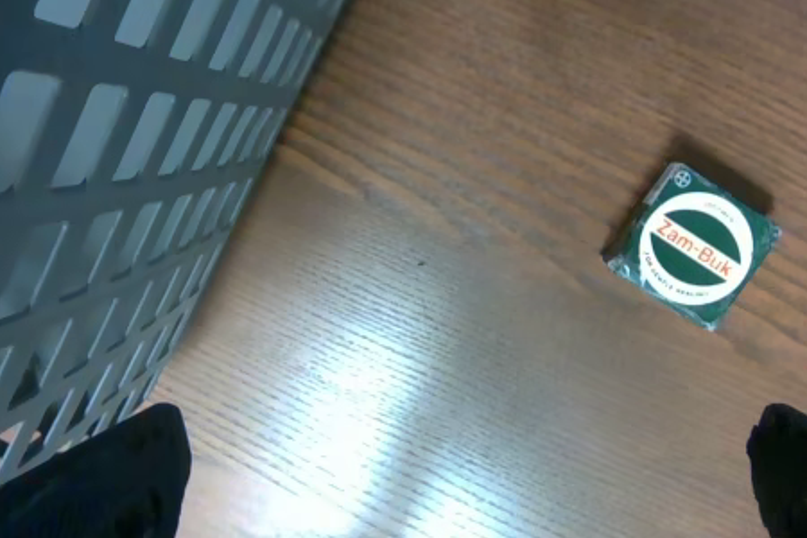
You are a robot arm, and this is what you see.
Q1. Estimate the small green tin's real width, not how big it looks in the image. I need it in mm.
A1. Just about 65mm.

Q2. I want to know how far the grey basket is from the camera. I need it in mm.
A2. That's 124mm.

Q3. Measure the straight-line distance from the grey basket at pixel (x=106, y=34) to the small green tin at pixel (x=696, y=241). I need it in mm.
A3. They're about 257mm apart.

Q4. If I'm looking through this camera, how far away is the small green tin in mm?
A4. Somewhere near 288mm.

